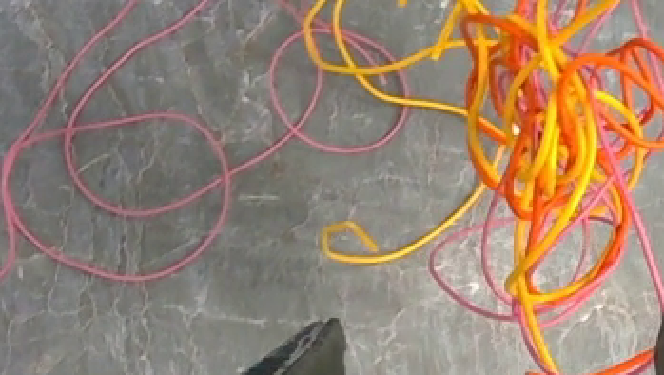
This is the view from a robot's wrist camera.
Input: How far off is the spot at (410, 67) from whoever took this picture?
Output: 0.32 m
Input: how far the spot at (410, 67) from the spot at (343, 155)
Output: 0.04 m
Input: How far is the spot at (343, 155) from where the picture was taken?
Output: 0.30 m
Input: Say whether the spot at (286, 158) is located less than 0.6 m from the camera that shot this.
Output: Yes
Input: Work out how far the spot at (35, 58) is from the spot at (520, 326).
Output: 0.18 m
